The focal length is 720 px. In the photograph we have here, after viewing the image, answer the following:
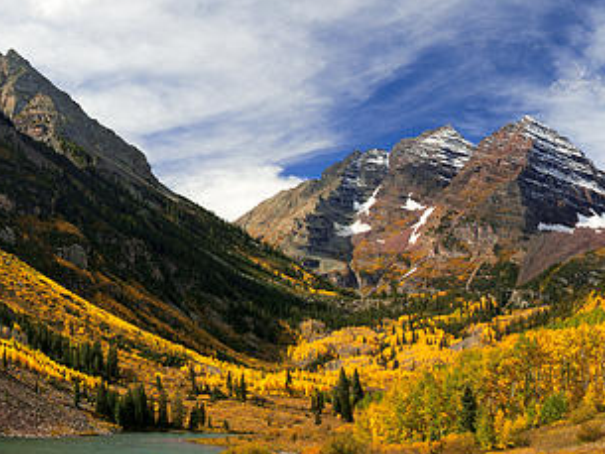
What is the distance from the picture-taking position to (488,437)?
66.1 metres

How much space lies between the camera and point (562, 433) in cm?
6139

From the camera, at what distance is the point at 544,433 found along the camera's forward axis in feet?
223

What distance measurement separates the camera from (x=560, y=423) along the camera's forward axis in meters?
76.9

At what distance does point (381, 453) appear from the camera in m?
44.2

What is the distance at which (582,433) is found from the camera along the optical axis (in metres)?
51.5
